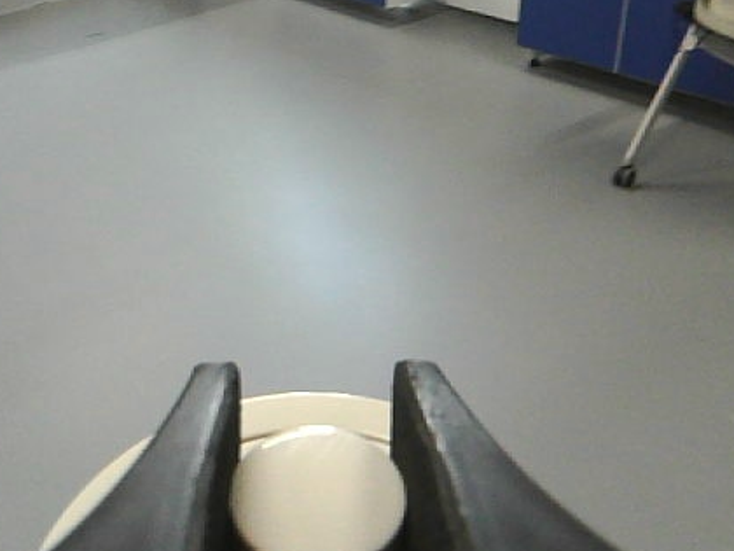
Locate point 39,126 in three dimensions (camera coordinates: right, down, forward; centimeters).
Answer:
(-106.6, -48.3, 273.6)

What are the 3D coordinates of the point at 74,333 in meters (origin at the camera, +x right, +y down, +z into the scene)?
(-0.612, 0.121, 1.790)

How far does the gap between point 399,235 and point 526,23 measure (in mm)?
1222

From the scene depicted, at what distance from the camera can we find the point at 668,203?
2.220 m

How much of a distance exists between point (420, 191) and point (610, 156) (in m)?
0.568

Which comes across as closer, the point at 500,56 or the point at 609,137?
the point at 609,137

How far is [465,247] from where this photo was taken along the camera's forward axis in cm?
205.6

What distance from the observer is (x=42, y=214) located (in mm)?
2232

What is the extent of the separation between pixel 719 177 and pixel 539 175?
45.5 centimetres

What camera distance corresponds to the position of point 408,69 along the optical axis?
10.161 ft

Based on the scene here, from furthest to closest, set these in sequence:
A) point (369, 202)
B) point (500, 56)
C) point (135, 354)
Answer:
point (500, 56)
point (369, 202)
point (135, 354)

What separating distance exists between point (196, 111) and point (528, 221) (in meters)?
1.236

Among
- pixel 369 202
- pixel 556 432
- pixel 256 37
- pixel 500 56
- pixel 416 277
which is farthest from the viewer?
pixel 256 37

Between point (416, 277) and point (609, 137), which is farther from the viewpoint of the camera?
point (609, 137)

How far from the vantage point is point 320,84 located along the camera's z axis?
9.801 ft

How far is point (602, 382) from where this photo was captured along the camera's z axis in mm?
1655

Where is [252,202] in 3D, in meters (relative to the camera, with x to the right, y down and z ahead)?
(-0.303, -0.194, 2.267)

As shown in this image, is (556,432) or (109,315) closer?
(556,432)

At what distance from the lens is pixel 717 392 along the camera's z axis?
1630 millimetres

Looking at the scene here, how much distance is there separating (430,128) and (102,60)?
56.34 inches

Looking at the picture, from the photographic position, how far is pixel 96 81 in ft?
10.124

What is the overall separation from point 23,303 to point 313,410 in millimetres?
1882

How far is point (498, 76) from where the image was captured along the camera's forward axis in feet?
9.902
